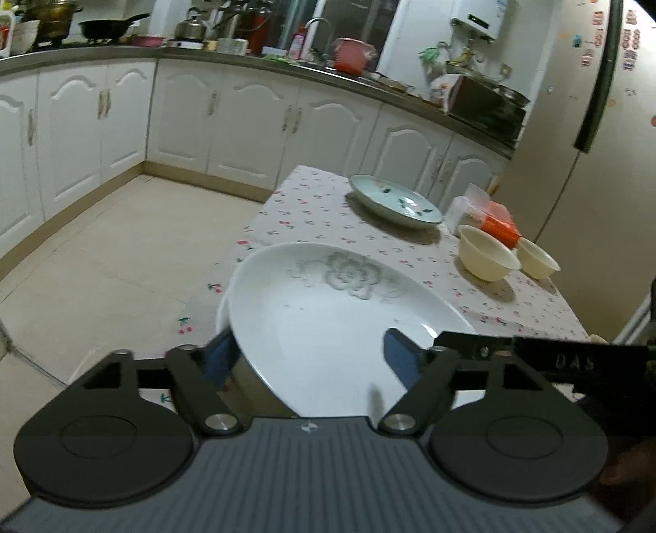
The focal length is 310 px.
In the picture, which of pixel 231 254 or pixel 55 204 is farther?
pixel 55 204

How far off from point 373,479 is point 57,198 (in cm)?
131.5

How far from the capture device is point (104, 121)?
98.0 centimetres

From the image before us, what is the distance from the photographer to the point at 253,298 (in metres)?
0.164

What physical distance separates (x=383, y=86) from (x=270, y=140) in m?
0.728

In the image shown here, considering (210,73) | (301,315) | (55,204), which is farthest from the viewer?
(210,73)

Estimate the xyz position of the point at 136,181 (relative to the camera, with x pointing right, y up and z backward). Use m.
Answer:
(-0.961, 0.441, -1.434)

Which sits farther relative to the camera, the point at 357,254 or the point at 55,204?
the point at 55,204

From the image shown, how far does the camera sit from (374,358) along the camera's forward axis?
175 mm

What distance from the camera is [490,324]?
0.289 m

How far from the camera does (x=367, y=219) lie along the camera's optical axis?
0.413 metres

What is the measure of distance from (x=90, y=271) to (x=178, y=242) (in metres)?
0.375

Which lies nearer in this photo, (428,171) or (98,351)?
(98,351)

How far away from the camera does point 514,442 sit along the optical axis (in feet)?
0.140

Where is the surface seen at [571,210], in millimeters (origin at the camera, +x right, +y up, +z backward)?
(743, 145, -625)

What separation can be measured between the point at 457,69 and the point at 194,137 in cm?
144.7

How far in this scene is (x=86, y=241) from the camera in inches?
37.32

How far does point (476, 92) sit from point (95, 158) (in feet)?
6.092

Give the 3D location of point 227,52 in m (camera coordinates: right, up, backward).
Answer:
(-0.429, 1.065, -1.248)

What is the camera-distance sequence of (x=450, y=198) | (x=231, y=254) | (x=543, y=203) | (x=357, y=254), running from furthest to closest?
(x=450, y=198), (x=543, y=203), (x=231, y=254), (x=357, y=254)

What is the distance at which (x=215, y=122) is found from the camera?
1329 millimetres

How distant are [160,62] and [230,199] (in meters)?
0.845

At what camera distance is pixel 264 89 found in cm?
123.4
